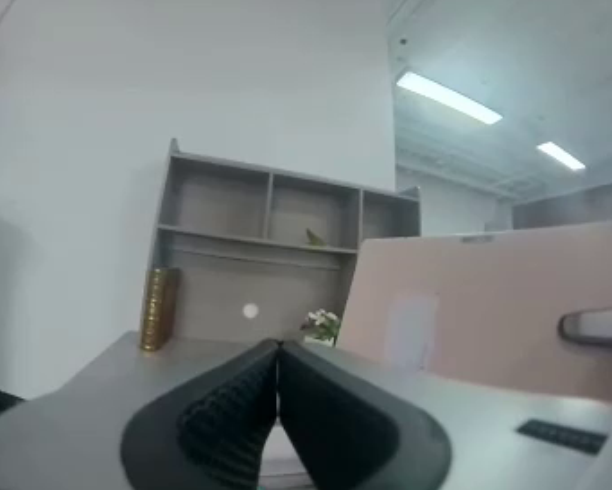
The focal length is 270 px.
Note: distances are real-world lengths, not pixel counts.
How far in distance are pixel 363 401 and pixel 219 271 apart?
82.9 cm

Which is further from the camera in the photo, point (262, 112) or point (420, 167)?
point (420, 167)

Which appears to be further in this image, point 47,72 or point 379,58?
point 379,58

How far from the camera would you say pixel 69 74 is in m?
0.672

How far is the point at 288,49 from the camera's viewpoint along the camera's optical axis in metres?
0.985

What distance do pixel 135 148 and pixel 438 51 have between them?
8.265ft

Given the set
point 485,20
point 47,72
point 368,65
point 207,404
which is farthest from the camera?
point 485,20

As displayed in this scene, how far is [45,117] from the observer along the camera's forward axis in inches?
25.44

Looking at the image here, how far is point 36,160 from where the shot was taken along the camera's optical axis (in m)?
0.640

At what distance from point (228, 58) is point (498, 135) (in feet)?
12.446

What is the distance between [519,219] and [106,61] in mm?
6795

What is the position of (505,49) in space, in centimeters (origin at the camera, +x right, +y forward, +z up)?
(179.9, 175.1, 162.0)

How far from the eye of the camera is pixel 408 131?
328.8 centimetres

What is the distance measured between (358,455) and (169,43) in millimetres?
1258

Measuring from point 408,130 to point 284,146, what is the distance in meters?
2.903

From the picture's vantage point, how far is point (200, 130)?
0.850 meters

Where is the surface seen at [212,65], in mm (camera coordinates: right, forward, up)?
(-352, 871, 696)

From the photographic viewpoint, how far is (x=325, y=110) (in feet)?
3.354

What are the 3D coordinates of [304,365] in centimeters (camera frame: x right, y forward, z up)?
(0.0, 9.7, -4.4)

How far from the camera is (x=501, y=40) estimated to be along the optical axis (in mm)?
1659

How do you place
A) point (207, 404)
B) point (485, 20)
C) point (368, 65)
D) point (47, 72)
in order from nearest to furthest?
1. point (207, 404)
2. point (47, 72)
3. point (368, 65)
4. point (485, 20)

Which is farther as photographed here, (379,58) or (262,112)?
(379,58)

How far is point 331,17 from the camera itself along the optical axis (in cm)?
108.0
